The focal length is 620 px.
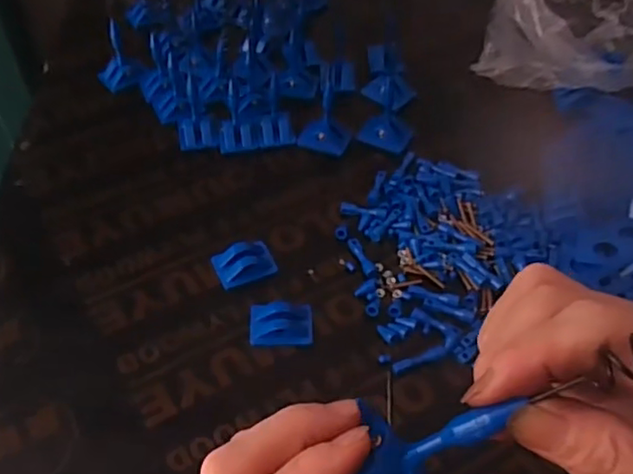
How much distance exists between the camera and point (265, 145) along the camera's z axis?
1.893ft

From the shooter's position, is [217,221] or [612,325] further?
[217,221]

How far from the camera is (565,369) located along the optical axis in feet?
0.59

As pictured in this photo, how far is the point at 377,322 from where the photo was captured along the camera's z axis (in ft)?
1.47

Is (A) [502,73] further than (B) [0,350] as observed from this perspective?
Yes

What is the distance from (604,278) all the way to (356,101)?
280 mm

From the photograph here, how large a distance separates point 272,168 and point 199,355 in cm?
20.2

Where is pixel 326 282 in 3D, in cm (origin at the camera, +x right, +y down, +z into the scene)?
(0.6, 3.6, 47.4)

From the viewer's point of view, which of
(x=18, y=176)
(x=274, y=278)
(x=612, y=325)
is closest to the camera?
(x=612, y=325)

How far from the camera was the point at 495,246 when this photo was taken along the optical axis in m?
0.49

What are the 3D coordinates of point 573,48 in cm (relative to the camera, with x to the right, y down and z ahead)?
(23.5, -16.9, 62.0)

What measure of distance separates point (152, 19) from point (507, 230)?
428 millimetres

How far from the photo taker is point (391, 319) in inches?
17.65

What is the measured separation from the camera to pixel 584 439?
0.18m

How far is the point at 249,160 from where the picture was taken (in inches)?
22.35

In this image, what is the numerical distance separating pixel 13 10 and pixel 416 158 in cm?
52.3

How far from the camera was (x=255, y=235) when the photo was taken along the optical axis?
0.50m

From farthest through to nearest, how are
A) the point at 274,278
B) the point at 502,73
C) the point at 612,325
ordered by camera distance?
the point at 502,73 > the point at 274,278 > the point at 612,325

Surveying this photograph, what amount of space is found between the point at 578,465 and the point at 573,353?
0.114 ft

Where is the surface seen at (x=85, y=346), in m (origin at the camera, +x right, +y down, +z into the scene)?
(-0.164, 0.078, 0.423)

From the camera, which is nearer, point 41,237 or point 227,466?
point 227,466

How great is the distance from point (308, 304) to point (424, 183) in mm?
161

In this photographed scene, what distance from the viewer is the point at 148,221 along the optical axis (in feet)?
1.68
